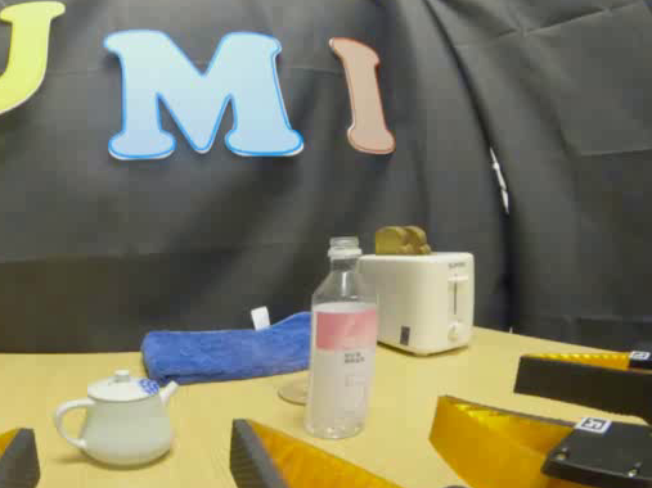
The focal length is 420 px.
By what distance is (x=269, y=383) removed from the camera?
0.534 m

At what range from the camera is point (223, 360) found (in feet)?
1.806

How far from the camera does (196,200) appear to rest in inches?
28.27

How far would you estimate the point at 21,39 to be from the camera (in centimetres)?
56.5

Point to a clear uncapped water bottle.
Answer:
[342, 340]

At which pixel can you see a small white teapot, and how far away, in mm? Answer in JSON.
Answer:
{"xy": [118, 421], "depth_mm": 269}

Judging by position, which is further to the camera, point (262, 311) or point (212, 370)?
point (262, 311)

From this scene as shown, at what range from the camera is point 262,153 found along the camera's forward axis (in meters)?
0.789

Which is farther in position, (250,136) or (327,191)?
(327,191)

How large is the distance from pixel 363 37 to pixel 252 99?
0.427m

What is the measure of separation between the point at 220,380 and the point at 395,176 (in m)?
0.649

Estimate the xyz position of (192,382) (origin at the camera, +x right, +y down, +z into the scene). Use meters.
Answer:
(-0.169, 0.214, 0.508)

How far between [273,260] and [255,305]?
0.102 m

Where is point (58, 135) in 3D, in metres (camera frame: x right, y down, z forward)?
(-0.460, -0.236, 0.601)

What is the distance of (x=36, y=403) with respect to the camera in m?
0.362

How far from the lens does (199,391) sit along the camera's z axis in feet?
1.592

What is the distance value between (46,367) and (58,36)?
74.2 cm

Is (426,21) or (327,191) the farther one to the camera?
(426,21)

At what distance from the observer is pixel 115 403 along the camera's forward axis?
0.889 ft
